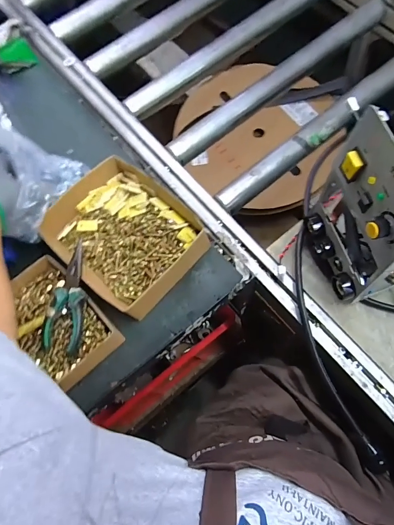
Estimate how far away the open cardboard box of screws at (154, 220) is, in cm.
51.3
